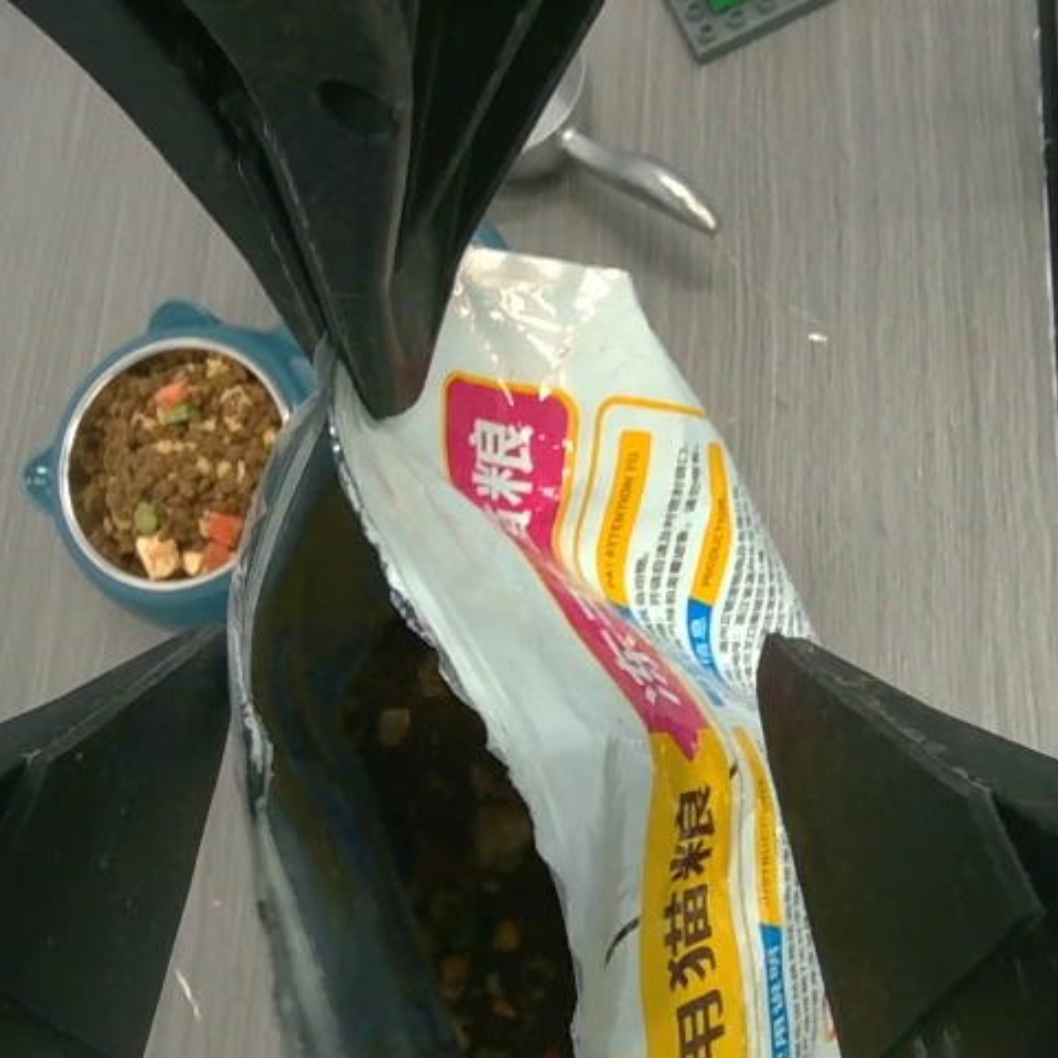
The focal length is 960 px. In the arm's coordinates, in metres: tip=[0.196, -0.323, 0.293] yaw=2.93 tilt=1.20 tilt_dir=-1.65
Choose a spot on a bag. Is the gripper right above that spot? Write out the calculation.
Bag: at (596, 468)
Spot straight below the gripper: (488, 649)
Offset right in the picture ≈ 0.007 m
Offset up in the picture ≈ 0.048 m
Picture right, in the arm's axes = (cos(yaw), sin(yaw)) = (cos(2.93), sin(2.93)) = (-0.978, 0.210)
Picture up, in the arm's axes = (-sin(yaw), cos(yaw)) = (-0.210, -0.978)
Move = offset right * picture right + offset up * picture up = 0.007 * (-0.978, 0.210) + 0.048 * (-0.210, -0.978) = (-0.017, -0.045) m
Target = tip + move = (0.196, -0.323) + (-0.017, -0.045) = (0.179, -0.368) m
Distance to move = sqrt((-0.017)^2 + (-0.045)^2) = 0.048 m
Lined up (within 0.02 m)? 0.048 >= 0.02, so no
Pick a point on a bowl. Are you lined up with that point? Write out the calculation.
Bowl: at (181, 605)
Spot straight below the gripper: (488, 649)
Offset right in the picture ≈ -0.225 m
Offset up in the picture ≈ 0.071 m
Picture right, in the arm's axes = (cos(yaw), sin(yaw)) = (cos(2.93), sin(2.93)) = (-0.978, 0.210)
Picture up, in the arm's axes = (-sin(yaw), cos(yaw)) = (-0.210, -0.978)
Move = offset right * picture right + offset up * picture up = -0.225 * (-0.978, 0.210) + 0.071 * (-0.210, -0.978) = (0.205, -0.117) m
Target = tip + move = (0.196, -0.323) + (0.205, -0.117) = (0.401, -0.440) m
Distance to move = sqrt(0.205^2 + (-0.117)^2) = 0.236 m
Lined up (within 0.02 m)? 0.236 >= 0.02, so no
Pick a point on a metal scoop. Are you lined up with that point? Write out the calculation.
Metal scoop: at (622, 170)
Spot straight below the gripper: (488, 649)
Offset right in the picture ≈ -0.016 m, after correcting for the viewing angle (in raw pixels, the point is right of the landing spot)
Offset up in the picture ≈ 0.262 m
Picture right, in the arm's axes = (cos(yaw), sin(yaw)) = (cos(2.93), sin(2.93)) = (-0.978, 0.210)
Picture up, in the arm's axes = (-sin(yaw), cos(yaw)) = (-0.210, -0.978)
Move = offset right * picture right + offset up * picture up = -0.016 * (-0.978, 0.210) + 0.262 * (-0.210, -0.978) = (-0.039, -0.260) m
Target = tip + move = (0.196, -0.323) + (-0.039, -0.260) = (0.157, -0.583) m
Distance to move = sqrt((-0.039)^2 + (-0.260)^2) = 0.263 m
Lined up (within 0.02 m)? 0.263 >= 0.02, so no
